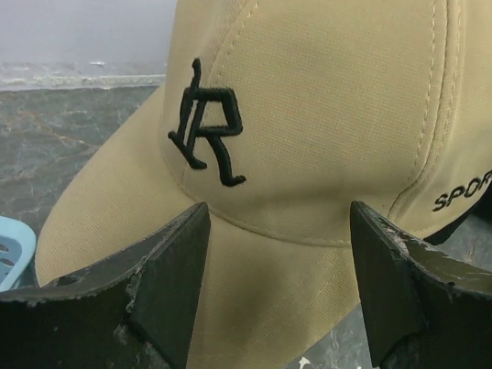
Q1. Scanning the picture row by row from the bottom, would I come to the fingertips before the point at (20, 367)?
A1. No.

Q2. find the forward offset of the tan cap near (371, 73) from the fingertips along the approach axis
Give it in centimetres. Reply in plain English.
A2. For the fingertips to be even with the tan cap near (371, 73), the arm must advance 1.4 centimetres.

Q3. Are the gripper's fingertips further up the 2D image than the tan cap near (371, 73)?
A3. No.

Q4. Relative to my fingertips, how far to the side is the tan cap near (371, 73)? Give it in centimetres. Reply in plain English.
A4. The horizontal offset in the image from the tool tip to the tan cap near (371, 73) is 3.0 centimetres to the right.

